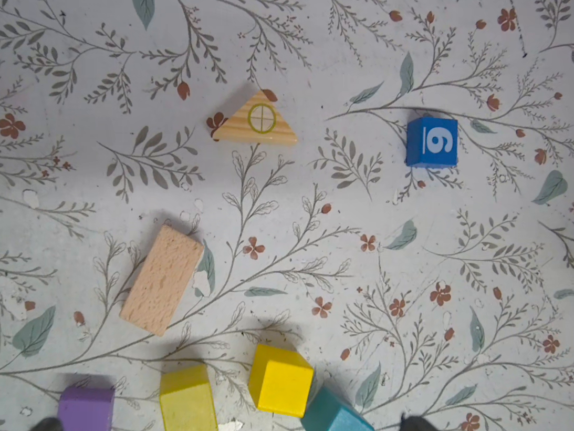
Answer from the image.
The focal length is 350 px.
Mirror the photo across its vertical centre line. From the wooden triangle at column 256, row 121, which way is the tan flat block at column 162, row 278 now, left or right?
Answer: right
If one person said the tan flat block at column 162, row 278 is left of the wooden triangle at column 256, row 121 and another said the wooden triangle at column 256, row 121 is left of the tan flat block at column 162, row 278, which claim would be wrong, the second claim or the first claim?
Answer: the second claim
